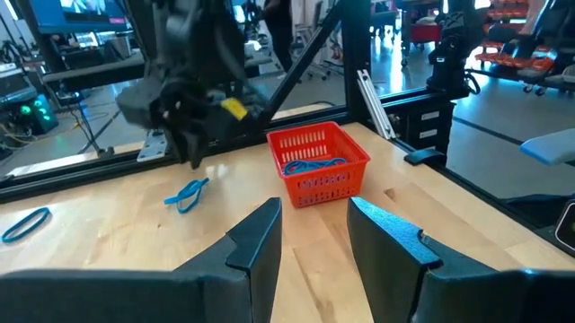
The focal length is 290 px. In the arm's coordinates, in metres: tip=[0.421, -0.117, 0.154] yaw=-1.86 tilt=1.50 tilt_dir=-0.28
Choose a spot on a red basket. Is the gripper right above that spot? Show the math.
Red basket: pixel (318, 142)
Going straight down, the gripper lands: below the image
Gap right in the image ≈ 0.022 m
Gap up in the image ≈ 0.363 m
Image right, in the arm's axes = (cos(yaw), sin(yaw)) = (cos(-1.86), sin(-1.86)) = (-0.285, -0.958)
Image up, in the arm's axes = (-sin(yaw), cos(yaw)) = (0.958, -0.285)
Move = gap right × image right + gap up × image up = 0.022 × (-0.285, -0.958) + 0.363 × (0.958, -0.285) = (0.341, -0.125) m
Goal = tip + move = (0.421, -0.117) + (0.341, -0.125) = (0.762, -0.242) m
Distance to move = √(0.341² + (-0.125)²) = 0.363 m
Lined up (within 0.02 m)? 0.363 ≥ 0.02, so no
